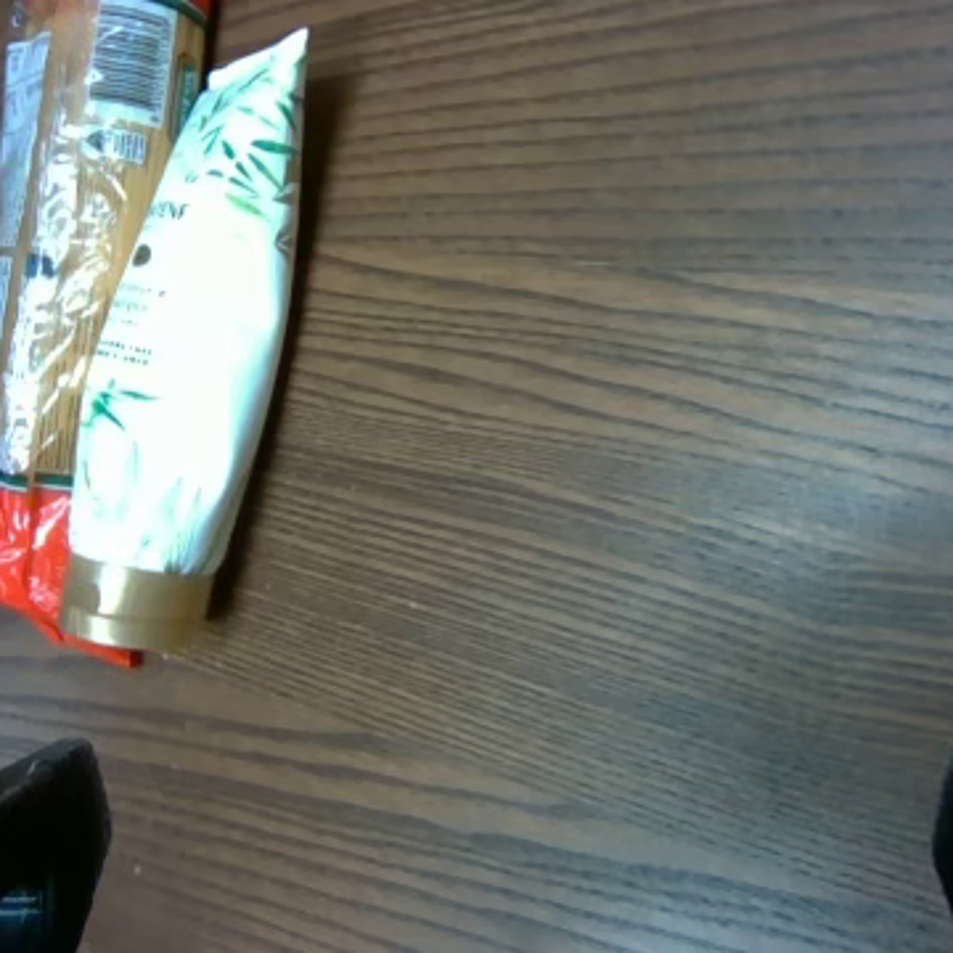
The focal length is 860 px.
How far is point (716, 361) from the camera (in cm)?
25.1
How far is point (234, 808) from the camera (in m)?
0.311
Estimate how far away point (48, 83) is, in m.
0.308
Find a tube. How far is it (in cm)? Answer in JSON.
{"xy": [191, 340], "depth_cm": 28.6}
